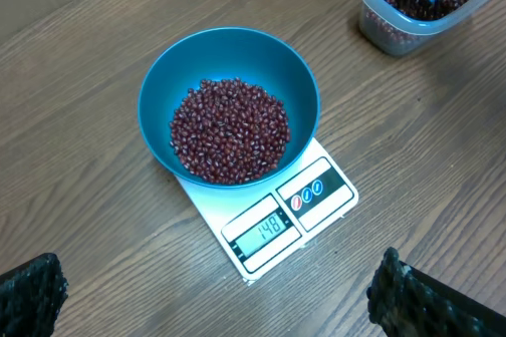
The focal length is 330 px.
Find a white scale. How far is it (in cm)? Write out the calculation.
Pixel: (265, 217)
Opposite edges: (212, 231), (327, 152)
Span in the image = sqrt((327 - 212)^2 + (231 - 152)^2) = 140 px
True span ≈ 15.3 cm
Depth = focal length * true span / span in the image = 330 * 15.3 / 140 = 36.1 cm
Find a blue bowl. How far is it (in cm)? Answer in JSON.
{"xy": [225, 52], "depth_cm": 35.1}
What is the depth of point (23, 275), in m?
0.08
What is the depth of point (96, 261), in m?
0.35
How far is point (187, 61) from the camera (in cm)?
34.5
